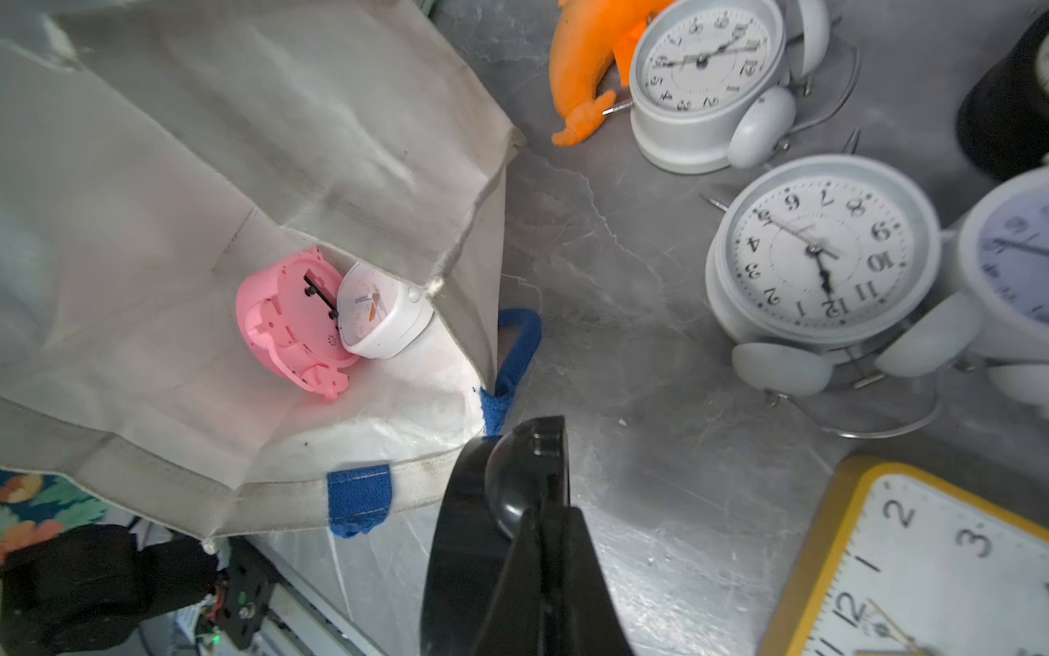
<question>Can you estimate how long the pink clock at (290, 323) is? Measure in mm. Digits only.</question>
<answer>106</answer>
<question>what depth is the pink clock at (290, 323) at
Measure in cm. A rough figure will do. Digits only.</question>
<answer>30</answer>
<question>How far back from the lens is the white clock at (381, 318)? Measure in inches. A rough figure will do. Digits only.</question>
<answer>13</answer>
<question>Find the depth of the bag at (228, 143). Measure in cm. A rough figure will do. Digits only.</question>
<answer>14</answer>
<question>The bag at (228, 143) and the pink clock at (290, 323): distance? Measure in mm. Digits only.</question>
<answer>193</answer>
